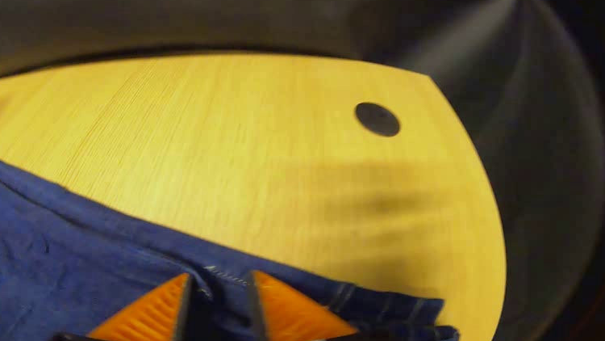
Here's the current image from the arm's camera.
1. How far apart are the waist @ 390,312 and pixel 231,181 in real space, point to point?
roughly 173 millimeters
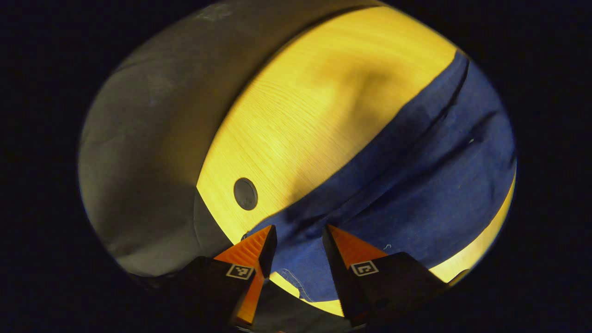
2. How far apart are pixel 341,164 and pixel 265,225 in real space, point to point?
roughly 137 millimeters
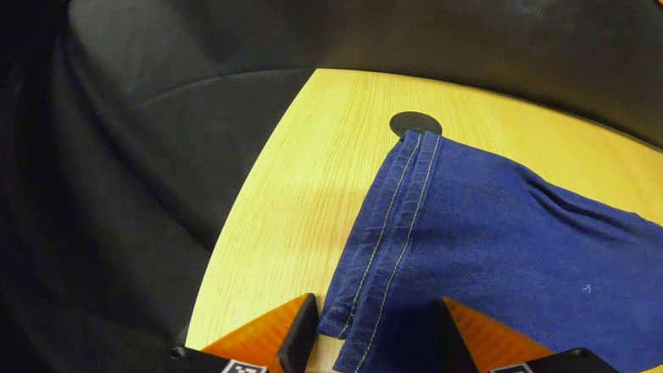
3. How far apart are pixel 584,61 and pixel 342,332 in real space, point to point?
roughly 429 millimeters
